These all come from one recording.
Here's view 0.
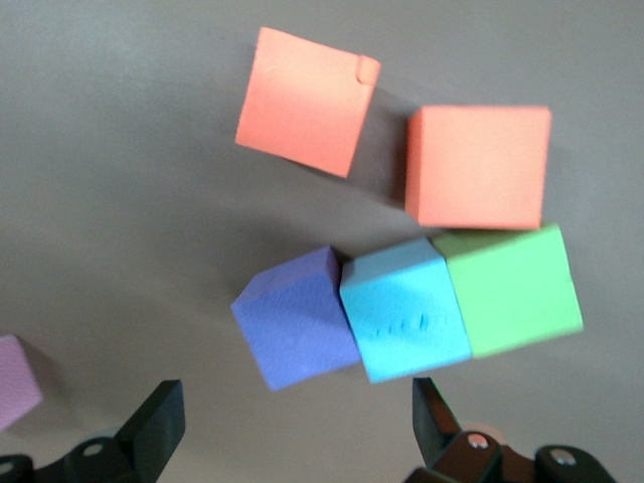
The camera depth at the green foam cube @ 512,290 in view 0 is 20.2 cm.
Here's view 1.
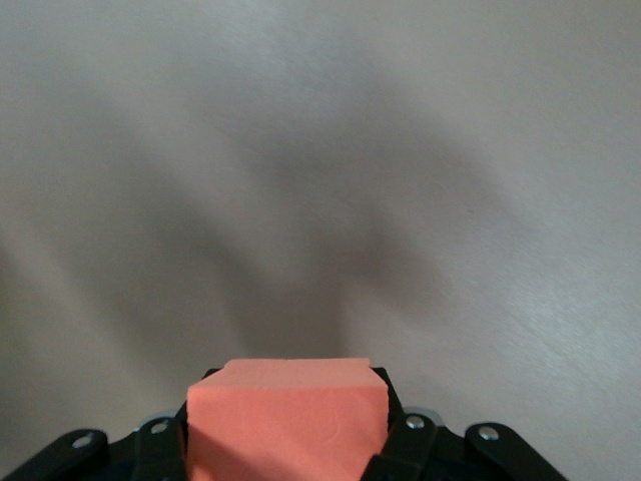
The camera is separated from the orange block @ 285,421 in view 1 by 11.6 cm.
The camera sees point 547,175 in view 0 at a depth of 24.7 cm.
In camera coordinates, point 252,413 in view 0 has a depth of 30.2 cm.
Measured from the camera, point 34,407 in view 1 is 31.3 cm away.
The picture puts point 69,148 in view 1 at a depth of 28.1 cm.
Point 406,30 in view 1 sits 21.1 cm from the camera.
